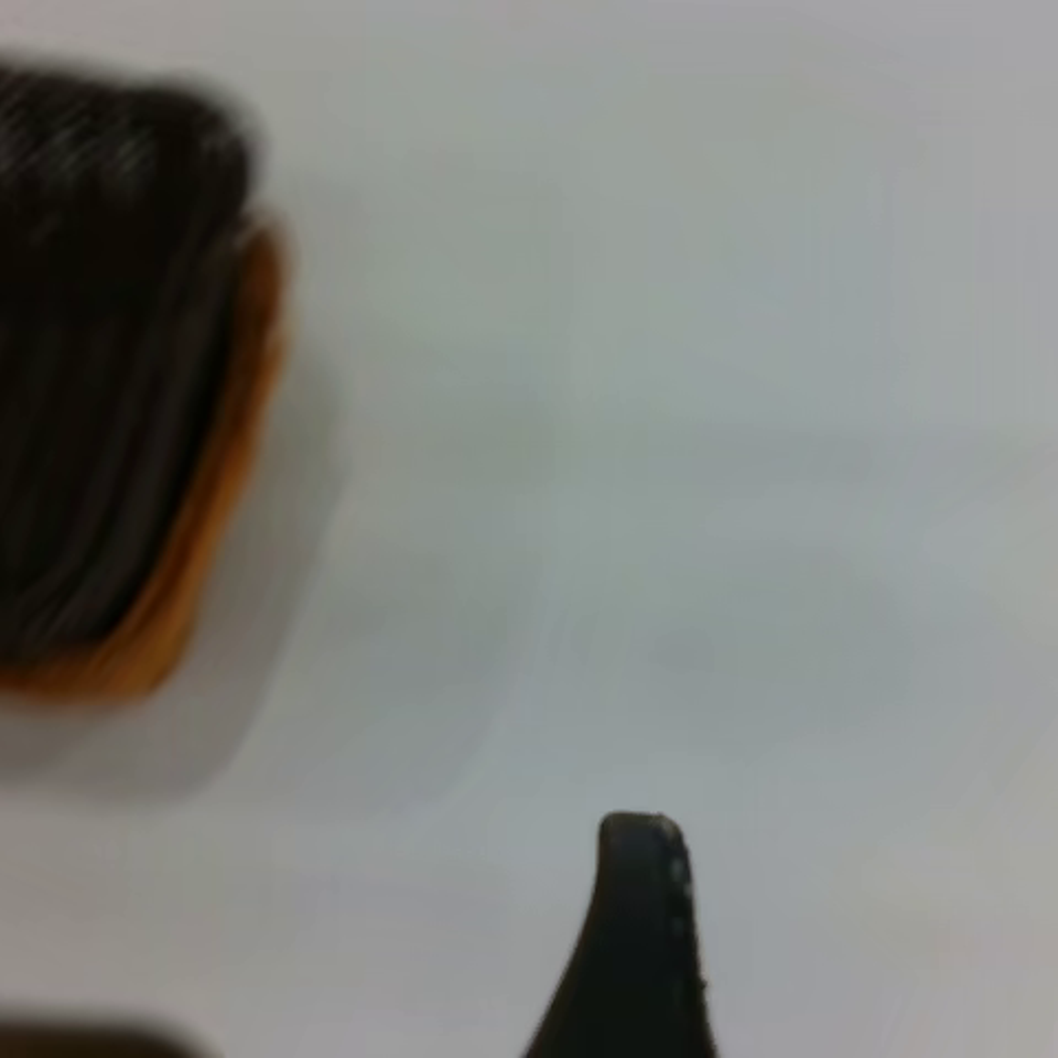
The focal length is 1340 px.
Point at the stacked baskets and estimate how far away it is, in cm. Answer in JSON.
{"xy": [1, 353], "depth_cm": 52.4}
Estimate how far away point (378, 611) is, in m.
0.510
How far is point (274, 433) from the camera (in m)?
0.547
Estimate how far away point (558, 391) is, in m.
0.551
